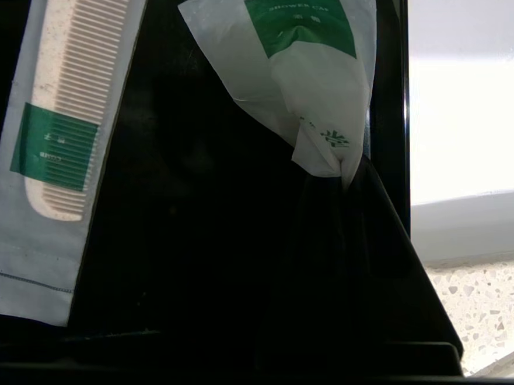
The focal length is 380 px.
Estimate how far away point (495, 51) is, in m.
0.316
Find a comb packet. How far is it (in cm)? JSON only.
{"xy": [56, 135], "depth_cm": 14.8}
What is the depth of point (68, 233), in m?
0.157
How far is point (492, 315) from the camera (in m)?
0.184
